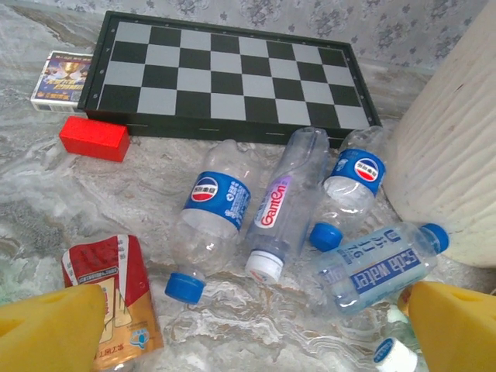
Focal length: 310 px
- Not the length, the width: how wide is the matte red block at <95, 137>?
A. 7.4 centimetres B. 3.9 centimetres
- B
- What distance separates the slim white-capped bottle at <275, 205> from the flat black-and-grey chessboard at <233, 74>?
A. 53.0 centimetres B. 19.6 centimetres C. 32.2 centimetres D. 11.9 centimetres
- B
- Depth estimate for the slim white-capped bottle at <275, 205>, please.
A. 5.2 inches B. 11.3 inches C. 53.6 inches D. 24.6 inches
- B
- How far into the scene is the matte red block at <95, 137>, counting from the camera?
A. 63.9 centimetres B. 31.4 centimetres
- B
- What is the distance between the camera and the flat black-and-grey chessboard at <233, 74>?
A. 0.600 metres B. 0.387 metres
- B
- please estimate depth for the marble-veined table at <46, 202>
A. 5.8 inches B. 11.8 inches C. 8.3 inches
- B
